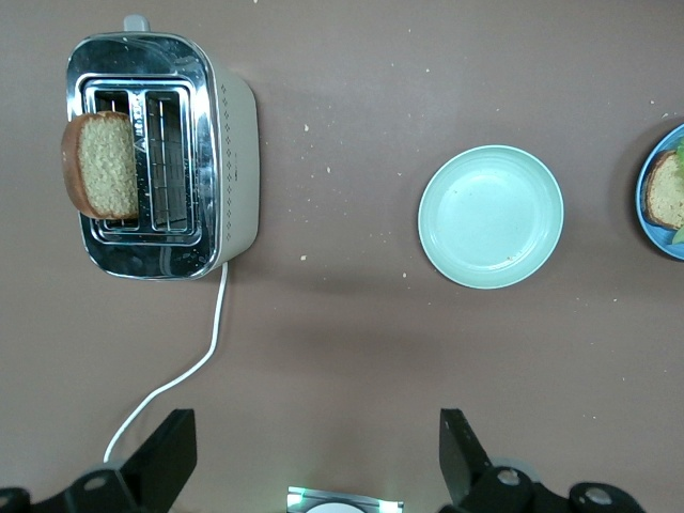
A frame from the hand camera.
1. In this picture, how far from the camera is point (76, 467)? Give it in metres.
Somewhere near 0.714 metres.
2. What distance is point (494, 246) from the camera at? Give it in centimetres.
59.4 centimetres or so.
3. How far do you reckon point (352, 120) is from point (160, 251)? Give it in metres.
About 0.309 metres apart.
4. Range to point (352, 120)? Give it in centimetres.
I'd say 57.5 centimetres.
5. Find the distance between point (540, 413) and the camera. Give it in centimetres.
I'd estimate 64.9 centimetres.
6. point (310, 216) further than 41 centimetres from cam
Yes
